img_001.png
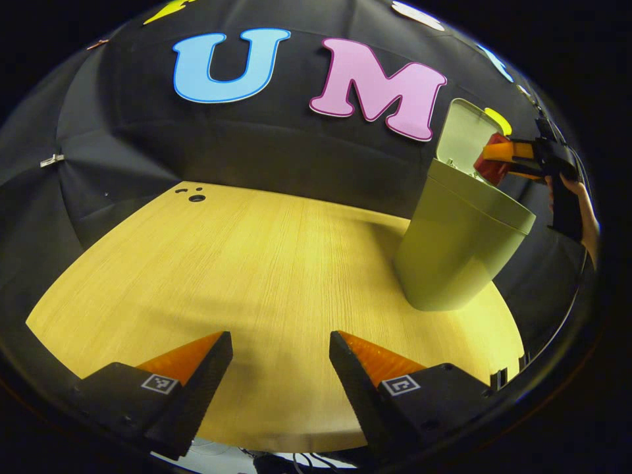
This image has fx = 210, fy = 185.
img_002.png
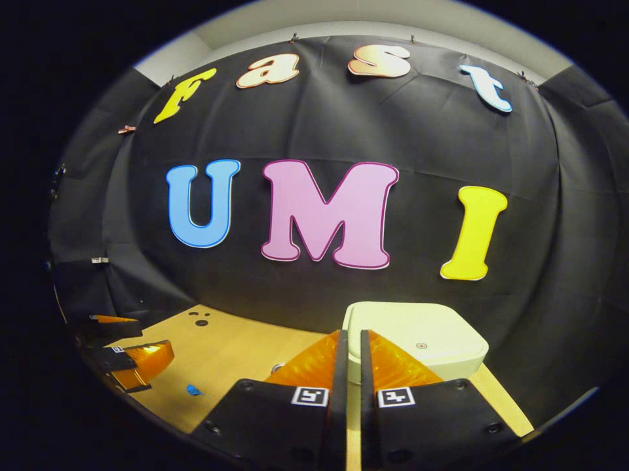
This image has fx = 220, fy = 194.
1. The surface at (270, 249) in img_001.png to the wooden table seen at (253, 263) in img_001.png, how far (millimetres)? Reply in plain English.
My estimate is 64 mm.
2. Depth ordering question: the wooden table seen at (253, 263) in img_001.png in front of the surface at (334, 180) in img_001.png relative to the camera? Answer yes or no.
Yes
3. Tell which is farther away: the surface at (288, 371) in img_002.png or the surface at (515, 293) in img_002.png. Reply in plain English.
I'd go with the surface at (515, 293) in img_002.png.
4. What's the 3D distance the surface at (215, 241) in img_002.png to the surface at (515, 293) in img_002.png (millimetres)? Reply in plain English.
It's about 991 mm.
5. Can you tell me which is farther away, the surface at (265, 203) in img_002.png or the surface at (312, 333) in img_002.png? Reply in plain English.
Farther: the surface at (312, 333) in img_002.png
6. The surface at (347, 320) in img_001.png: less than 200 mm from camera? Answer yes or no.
No
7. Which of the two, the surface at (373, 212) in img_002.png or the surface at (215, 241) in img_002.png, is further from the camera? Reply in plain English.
Probably the surface at (215, 241) in img_002.png.
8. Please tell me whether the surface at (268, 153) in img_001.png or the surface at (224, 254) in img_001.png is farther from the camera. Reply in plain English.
Probably the surface at (268, 153) in img_001.png.
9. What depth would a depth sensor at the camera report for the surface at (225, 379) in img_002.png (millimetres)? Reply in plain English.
Depth: 389 mm.
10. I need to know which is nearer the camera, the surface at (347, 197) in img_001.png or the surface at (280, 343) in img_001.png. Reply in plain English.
That's the surface at (280, 343) in img_001.png.
